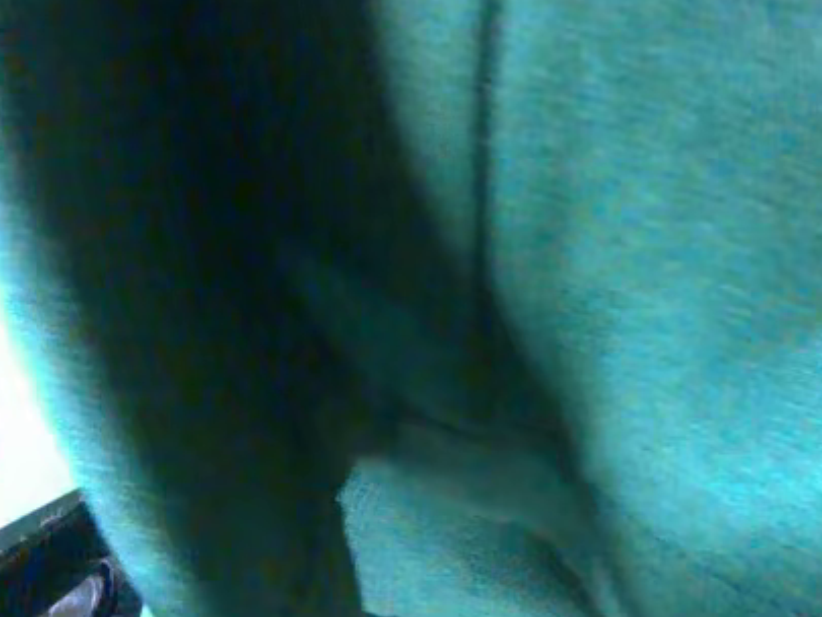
Input: What direction, left or right, puts the gripper in line with the green cloth at (583, 175)?
A: left B: right
Output: B: right
